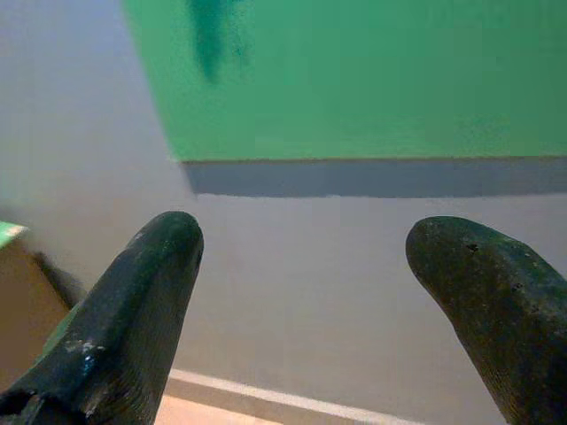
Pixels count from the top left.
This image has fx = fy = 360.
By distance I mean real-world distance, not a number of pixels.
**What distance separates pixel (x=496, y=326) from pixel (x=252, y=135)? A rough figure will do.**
335mm

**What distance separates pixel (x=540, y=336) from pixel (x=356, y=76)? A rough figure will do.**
291mm

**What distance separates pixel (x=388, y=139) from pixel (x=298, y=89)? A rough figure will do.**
98mm

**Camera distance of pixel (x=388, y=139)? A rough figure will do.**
338mm

